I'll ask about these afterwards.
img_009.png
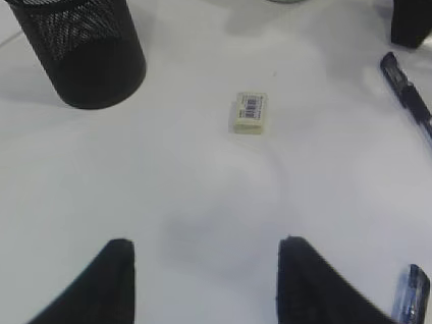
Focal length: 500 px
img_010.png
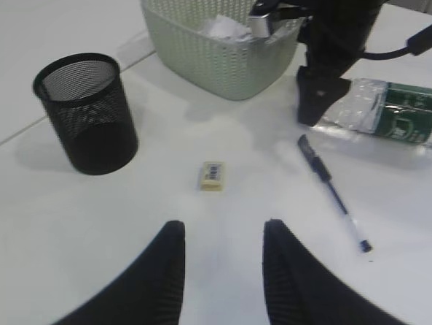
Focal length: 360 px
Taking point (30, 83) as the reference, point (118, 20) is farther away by 4.5 in.
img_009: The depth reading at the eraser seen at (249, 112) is 14.5 in.
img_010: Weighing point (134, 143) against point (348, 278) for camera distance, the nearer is point (348, 278).
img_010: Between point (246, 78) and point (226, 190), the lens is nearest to point (226, 190).
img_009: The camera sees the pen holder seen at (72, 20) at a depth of 13.2 in.
